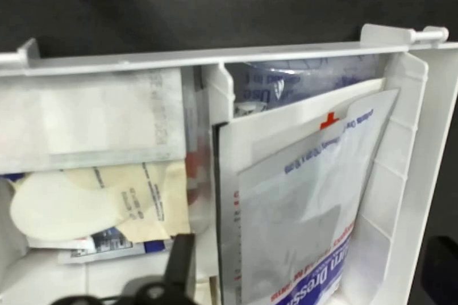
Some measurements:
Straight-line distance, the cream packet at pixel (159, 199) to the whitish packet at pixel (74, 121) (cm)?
I get 5.0 centimeters.
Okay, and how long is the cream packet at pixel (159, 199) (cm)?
I'd guess 7.8 centimeters.
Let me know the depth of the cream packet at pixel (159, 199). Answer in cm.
Roughly 19.4 centimeters.
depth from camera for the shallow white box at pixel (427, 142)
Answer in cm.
22.7 centimeters.
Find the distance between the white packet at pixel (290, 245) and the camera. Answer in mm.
It's roughly 206 millimeters from the lens.
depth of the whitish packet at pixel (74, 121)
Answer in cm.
Somewhere near 16.7 centimeters.
